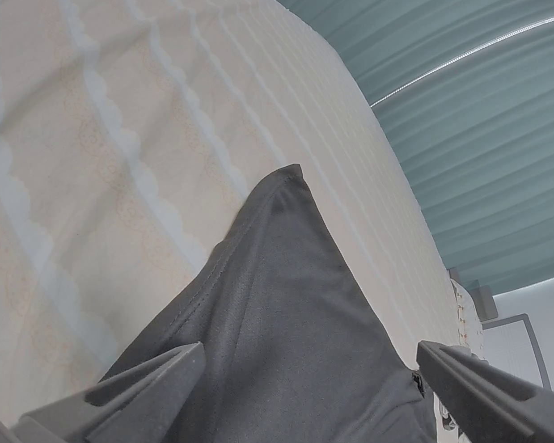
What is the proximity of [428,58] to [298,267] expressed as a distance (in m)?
1.54

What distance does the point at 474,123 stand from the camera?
1017 mm

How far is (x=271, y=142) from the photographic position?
26.0cm

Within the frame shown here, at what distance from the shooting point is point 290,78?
0.38m

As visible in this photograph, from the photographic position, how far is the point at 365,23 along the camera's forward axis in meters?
1.11

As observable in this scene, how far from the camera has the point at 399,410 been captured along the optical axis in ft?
0.77

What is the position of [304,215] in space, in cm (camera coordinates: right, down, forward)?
(2.9, -0.7, 24.1)

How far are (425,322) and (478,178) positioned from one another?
122.6cm

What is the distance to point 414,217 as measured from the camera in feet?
2.67

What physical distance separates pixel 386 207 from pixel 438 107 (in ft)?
3.64

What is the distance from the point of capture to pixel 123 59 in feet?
0.49

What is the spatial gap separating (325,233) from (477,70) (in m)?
1.53

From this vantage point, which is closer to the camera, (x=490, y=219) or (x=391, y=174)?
(x=391, y=174)

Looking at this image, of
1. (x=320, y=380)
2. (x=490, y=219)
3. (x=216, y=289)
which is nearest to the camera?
(x=216, y=289)

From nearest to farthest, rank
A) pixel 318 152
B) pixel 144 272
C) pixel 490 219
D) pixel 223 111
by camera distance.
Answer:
pixel 144 272
pixel 223 111
pixel 318 152
pixel 490 219

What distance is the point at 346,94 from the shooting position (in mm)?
711

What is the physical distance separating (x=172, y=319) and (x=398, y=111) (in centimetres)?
156.5

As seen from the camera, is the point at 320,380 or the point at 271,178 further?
the point at 271,178

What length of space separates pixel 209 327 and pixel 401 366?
0.32 metres

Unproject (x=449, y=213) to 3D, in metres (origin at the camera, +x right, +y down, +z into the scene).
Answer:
(1.145, -0.068, 1.297)

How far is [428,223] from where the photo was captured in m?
1.40

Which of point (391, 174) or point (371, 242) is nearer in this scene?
point (371, 242)

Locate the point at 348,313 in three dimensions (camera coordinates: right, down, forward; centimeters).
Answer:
(7.8, 10.2, 23.7)
